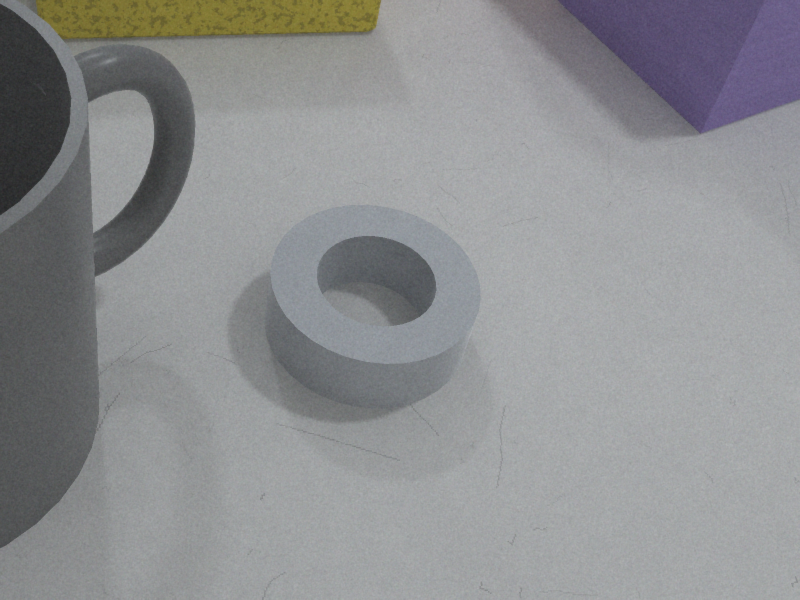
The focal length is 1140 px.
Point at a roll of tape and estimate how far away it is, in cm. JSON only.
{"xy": [351, 346], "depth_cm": 28.4}
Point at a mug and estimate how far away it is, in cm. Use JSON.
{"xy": [62, 245], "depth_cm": 21.1}
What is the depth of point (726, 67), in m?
0.38
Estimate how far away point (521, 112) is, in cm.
39.0
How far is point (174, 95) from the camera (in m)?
0.26
